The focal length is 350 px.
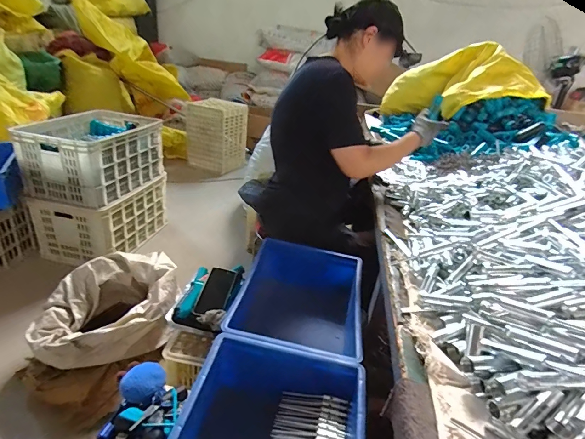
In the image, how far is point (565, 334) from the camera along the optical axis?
0.447 meters

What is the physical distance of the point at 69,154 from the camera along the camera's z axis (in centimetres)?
119.1

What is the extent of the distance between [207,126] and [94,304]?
1.643 meters

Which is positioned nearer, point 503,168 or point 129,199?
point 503,168

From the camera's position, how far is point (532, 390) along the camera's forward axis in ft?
1.313

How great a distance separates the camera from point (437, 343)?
51.0 cm

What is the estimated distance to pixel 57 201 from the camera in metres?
1.265

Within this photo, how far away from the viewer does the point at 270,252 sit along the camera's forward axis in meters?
1.011

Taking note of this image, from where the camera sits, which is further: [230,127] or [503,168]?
[230,127]

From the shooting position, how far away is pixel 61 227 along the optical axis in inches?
52.77

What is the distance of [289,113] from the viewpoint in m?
1.130

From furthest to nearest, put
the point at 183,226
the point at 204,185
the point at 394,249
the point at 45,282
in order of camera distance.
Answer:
the point at 204,185 → the point at 183,226 → the point at 45,282 → the point at 394,249

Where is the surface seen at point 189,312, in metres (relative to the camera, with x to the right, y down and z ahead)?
(-0.256, 0.231, 0.879)

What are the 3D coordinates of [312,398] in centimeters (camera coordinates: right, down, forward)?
(3.9, 35.2, 69.9)

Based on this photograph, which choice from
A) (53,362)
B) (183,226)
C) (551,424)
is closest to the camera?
(551,424)

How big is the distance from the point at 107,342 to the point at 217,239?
99.3 cm

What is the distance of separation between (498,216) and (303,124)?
0.680 metres

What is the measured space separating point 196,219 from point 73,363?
42.47 inches

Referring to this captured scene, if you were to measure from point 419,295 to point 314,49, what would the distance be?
0.918 metres

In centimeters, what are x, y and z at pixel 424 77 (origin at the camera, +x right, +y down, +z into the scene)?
(67.5, -72.7, 180.3)

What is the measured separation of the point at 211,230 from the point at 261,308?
0.934 m

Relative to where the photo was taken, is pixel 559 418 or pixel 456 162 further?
pixel 456 162

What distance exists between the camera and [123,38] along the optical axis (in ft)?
8.059
